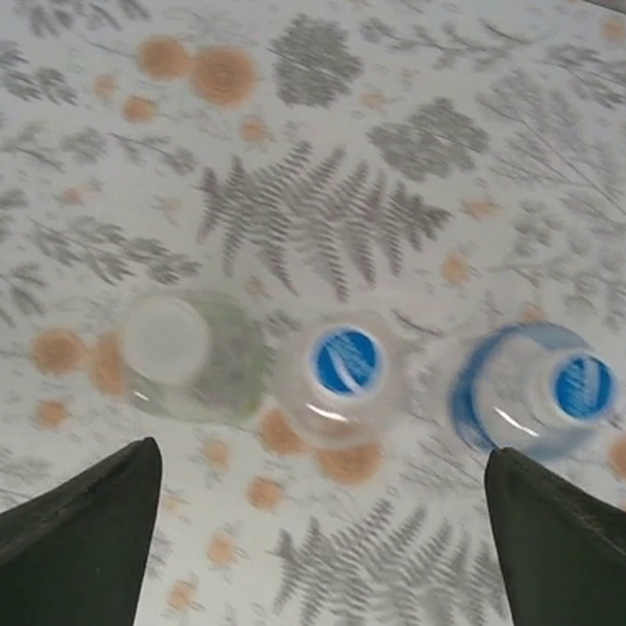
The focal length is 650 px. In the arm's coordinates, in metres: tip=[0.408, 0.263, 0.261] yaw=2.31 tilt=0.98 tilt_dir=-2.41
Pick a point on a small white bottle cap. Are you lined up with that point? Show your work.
Small white bottle cap: at (166, 338)
Going straight down, the gripper lands at: (322, 451)
Gap right in the picture ~ -0.059 m
Gap up in the picture ~ 0.043 m
Picture right, in the arm's axes = (cos(yaw), sin(yaw)) = (cos(2.31), sin(2.31)) = (-0.674, 0.739)
Picture up, in the arm's axes = (-sin(yaw), cos(yaw)) = (-0.739, -0.674)
Move = gap right * picture right + gap up * picture up = -0.059 * (-0.674, 0.739) + 0.043 * (-0.739, -0.674) = (0.008, -0.073) m
Target = tip + move = (0.408, 0.263) + (0.008, -0.073) = (0.416, 0.190) m
Length of the move = sqrt(0.008**2 + (-0.073)**2) = 0.073 m
Lined up (within 0.02 m)? 0.073 >= 0.02, so no
